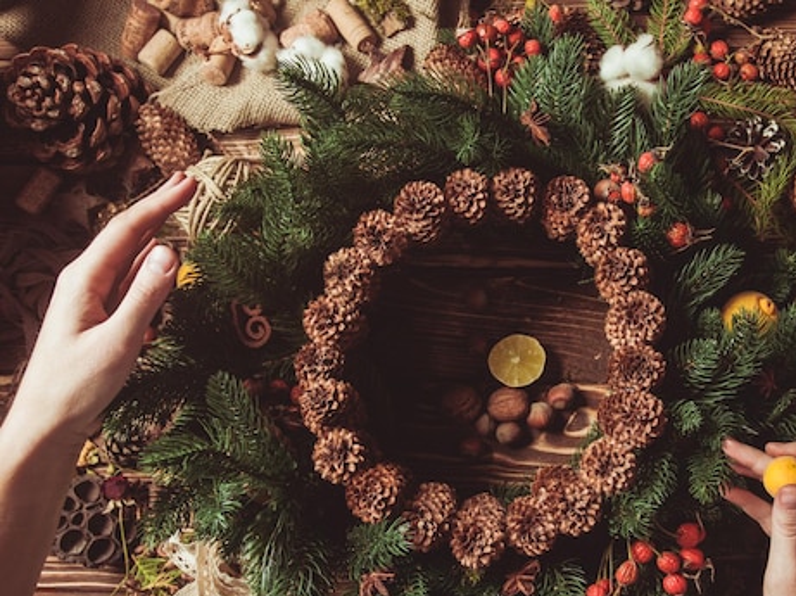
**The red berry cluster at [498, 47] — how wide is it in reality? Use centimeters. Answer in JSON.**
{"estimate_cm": 5.3}

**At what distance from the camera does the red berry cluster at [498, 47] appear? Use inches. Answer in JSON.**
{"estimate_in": 40.3}

